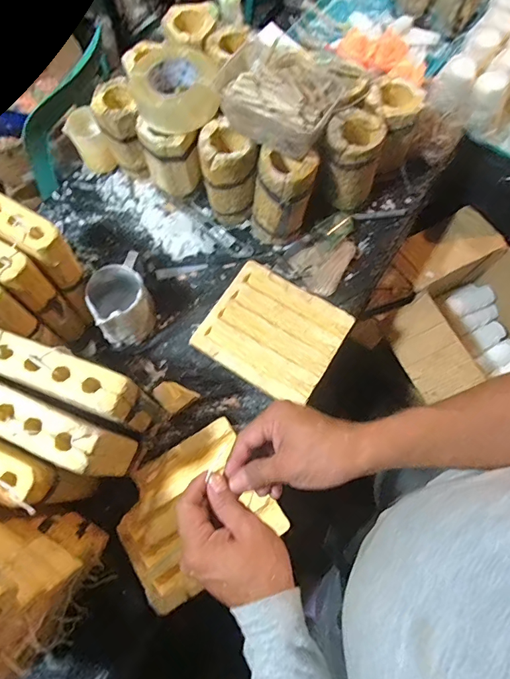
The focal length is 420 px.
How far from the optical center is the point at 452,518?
0.290 m

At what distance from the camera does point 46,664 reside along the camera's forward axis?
538mm

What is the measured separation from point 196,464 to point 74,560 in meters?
0.200

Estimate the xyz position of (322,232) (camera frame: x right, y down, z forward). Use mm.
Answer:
(119, -189, 733)

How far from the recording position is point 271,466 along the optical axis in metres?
0.370

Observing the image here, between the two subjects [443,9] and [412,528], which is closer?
[412,528]

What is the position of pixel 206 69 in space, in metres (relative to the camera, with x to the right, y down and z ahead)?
(-0.075, -0.423, 0.651)

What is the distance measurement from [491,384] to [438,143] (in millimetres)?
545

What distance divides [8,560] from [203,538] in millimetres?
190

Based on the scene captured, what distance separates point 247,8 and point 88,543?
6.863ft

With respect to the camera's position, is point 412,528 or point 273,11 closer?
point 412,528

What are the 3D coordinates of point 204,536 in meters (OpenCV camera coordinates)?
(-0.041, 0.161, 0.340)

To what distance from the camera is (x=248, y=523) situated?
0.350 m

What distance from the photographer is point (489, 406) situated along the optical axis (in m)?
0.366

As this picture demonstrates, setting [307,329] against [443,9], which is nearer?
[307,329]

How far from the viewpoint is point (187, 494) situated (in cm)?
37.1

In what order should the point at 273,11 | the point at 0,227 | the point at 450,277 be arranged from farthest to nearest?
the point at 273,11 → the point at 450,277 → the point at 0,227

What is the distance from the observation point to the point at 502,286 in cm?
96.0

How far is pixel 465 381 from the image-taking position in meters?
0.818

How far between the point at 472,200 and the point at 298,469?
807 millimetres

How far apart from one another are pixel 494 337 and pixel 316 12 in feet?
2.865

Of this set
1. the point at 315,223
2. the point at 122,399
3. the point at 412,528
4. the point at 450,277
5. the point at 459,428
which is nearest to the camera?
the point at 412,528

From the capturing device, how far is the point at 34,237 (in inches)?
21.20
